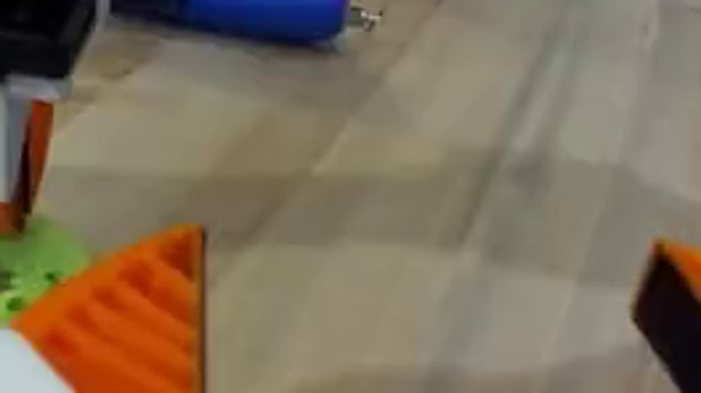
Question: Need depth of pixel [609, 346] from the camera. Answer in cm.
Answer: I'd estimate 44.4 cm.

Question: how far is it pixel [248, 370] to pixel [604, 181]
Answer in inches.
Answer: Best guess: 10.1 in.

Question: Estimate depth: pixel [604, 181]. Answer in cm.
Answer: 56.0 cm.

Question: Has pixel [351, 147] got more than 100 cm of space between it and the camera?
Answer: no

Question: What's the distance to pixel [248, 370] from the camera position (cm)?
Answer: Around 39.5 cm.

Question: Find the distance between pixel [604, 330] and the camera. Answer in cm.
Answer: Approximately 45.3 cm.

